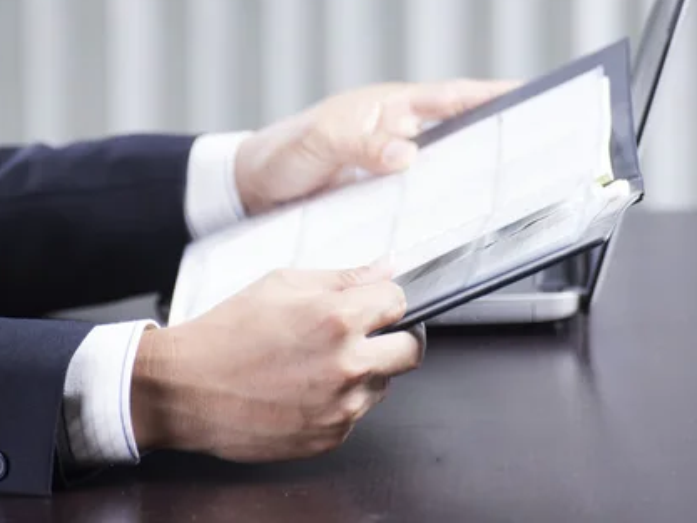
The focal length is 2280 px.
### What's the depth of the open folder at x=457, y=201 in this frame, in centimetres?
Roughly 123.7 centimetres from the viewpoint.

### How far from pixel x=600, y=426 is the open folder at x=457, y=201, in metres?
Somewhere around 0.200 metres.

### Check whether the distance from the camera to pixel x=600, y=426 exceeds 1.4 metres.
No

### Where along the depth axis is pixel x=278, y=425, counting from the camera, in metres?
Estimated at 1.030 metres.

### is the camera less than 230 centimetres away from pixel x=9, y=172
Yes

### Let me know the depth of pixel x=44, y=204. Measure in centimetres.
Looks like 155.6 centimetres.

